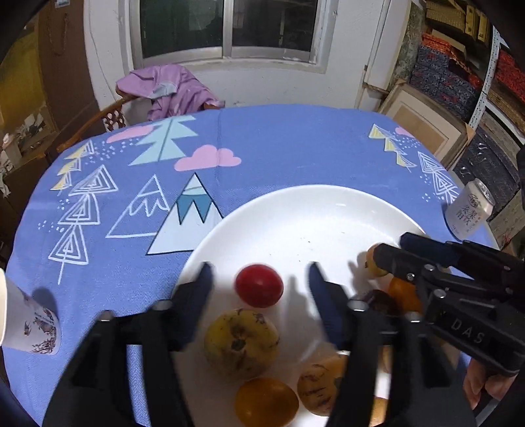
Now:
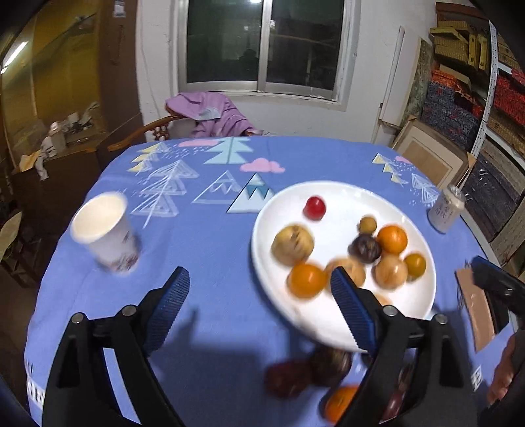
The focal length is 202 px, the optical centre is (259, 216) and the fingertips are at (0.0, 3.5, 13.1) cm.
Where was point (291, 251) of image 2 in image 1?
[233, 373]
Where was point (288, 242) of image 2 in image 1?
[226, 360]
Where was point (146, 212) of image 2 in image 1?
[61, 257]
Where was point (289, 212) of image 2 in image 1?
[240, 253]
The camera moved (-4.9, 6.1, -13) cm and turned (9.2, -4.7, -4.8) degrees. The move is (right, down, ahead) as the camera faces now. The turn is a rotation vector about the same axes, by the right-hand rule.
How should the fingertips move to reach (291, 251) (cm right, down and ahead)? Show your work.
In image 1: (233, 373)
Lens distortion: too large to triangulate
Depth ≈ 20.5 cm
Right of the camera = (x - centre x) * depth / focal length = (291 - 259) * 20.5 / 202 = 3.2 cm
Down from the camera = (y - centre y) * depth / focal length = (251 - 216) * 20.5 / 202 = 3.6 cm
From the fingertips = (right, down, depth) - fingertips = (3.2, 3.6, 20.5) - (0.0, 3.5, 13.1) = (3.2, 0.1, 7.4) cm
Between the fingers? no
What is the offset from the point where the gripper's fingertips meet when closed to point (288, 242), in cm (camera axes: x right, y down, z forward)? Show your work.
In image 1: (226, 360)
Lens distortion: too large to triangulate
Depth ≈ 21.0 cm
Right of the camera = (x - centre x) * depth / focal length = (288 - 259) * 21.0 / 202 = 3.0 cm
Down from the camera = (y - centre y) * depth / focal length = (242 - 216) * 21.0 / 202 = 2.7 cm
From the fingertips = (right, down, depth) - fingertips = (3.0, 2.7, 21.0) - (0.0, 3.5, 13.1) = (3.0, -0.8, 7.9) cm
Between the fingers? no
